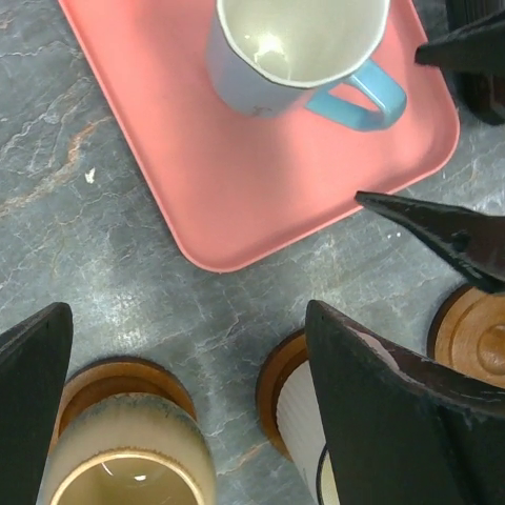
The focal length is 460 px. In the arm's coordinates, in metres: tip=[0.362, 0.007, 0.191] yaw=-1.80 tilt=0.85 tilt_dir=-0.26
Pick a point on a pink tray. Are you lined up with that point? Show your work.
Pink tray: at (255, 179)
Going straight down, the gripper lands at: (179, 270)
Error right in the image ≈ 0.055 m
Error up in the image ≈ 0.065 m
Image right, in the arm's axes = (cos(yaw), sin(yaw)) = (cos(-1.80), sin(-1.80)) = (-0.227, -0.974)
Image up, in the arm's axes = (-sin(yaw), cos(yaw)) = (0.974, -0.227)
Move = error right × image right + error up × image up = 0.055 × (-0.227, -0.974) + 0.065 × (0.974, -0.227) = (0.051, -0.068) m
Target = tip + move = (0.362, 0.007) + (0.051, -0.068) = (0.413, -0.061) m
Distance to move = √(0.051² + (-0.068)²) = 0.085 m
Lined up (within 0.02 m)? 0.085 ≥ 0.02, so no
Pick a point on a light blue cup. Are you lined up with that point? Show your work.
Light blue cup: at (291, 47)
Going straight down, the gripper lands at: (179, 270)
Error right in the image ≈ 0.076 m
Error up in the image ≈ 0.152 m
Image right, in the arm's axes = (cos(yaw), sin(yaw)) = (cos(-1.80), sin(-1.80)) = (-0.227, -0.974)
Image up, in the arm's axes = (-sin(yaw), cos(yaw)) = (0.974, -0.227)
Move = error right × image right + error up × image up = 0.076 × (-0.227, -0.974) + 0.152 × (0.974, -0.227) = (0.131, -0.109) m
Target = tip + move = (0.362, 0.007) + (0.131, -0.109) = (0.493, -0.102) m
Distance to move = √(0.131² + (-0.109)²) = 0.170 m
Lined up (within 0.02 m)? 0.170 ≥ 0.02, so no
